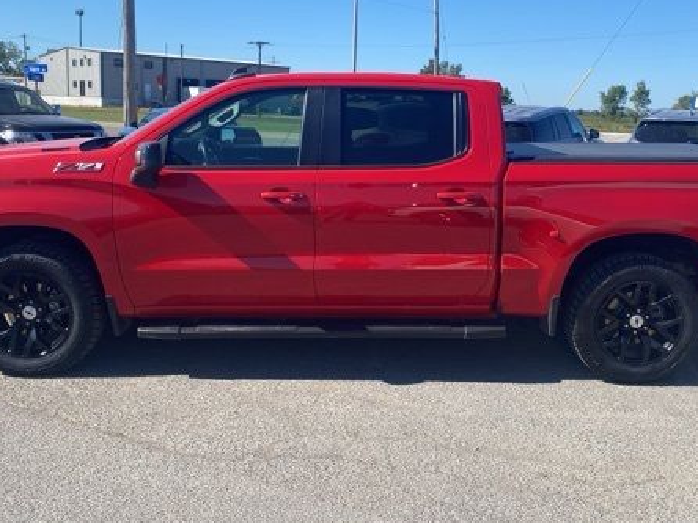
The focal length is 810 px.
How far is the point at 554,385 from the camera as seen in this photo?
502 centimetres

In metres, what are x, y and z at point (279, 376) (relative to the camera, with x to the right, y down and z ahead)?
(-0.43, 0.71, 5.15)

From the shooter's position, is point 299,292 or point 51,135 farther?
point 51,135

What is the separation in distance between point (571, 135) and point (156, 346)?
8.49 meters

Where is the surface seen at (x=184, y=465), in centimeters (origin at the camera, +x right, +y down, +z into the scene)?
(-78, 97, 396)

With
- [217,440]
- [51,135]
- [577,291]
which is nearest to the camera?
[217,440]

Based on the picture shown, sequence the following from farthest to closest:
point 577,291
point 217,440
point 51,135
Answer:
point 51,135
point 577,291
point 217,440

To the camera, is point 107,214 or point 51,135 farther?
point 51,135

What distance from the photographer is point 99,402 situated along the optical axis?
4.72 m

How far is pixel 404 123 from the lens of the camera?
16.1ft

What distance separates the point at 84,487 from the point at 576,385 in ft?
9.51

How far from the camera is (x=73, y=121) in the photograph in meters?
14.2

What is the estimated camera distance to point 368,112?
4.90m

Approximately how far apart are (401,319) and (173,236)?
1470 mm

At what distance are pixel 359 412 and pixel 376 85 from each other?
1950mm

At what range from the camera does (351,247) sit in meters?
4.84

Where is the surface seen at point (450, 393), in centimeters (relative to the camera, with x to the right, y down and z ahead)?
(61, 79, 488)

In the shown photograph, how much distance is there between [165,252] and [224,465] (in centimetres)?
146

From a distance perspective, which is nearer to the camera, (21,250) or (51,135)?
(21,250)

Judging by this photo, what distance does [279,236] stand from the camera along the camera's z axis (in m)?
4.84

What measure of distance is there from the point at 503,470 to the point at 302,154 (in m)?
2.16

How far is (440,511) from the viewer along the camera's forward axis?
355 centimetres

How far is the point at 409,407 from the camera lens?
467 centimetres
